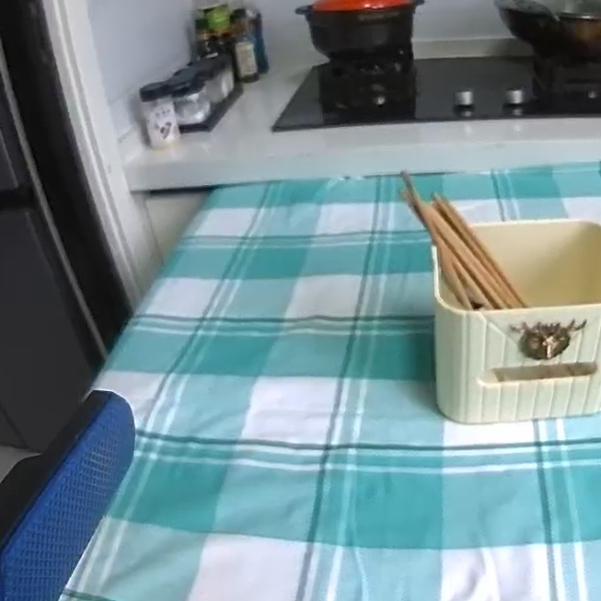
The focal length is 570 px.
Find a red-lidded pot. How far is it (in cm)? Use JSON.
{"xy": [369, 18], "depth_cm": 96.5}
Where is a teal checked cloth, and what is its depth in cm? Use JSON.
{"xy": [303, 529], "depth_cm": 38.0}
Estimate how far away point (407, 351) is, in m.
0.541
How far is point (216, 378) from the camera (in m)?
0.525
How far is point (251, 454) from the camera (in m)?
0.446
